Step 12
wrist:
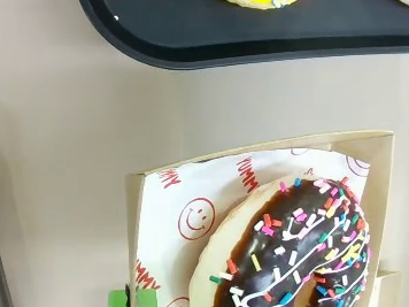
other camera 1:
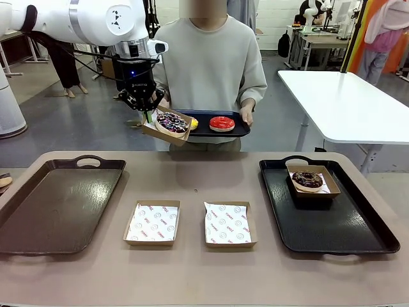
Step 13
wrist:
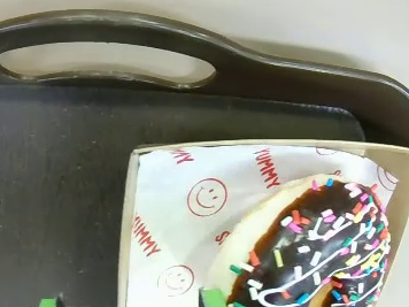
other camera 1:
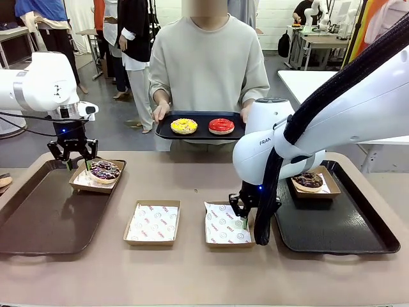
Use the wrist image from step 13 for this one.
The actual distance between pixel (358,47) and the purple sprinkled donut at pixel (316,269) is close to 0.106 m.
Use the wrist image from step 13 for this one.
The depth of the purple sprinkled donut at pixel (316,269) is 0.162 m.
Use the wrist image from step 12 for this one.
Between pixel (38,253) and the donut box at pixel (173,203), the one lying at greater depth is pixel (38,253).
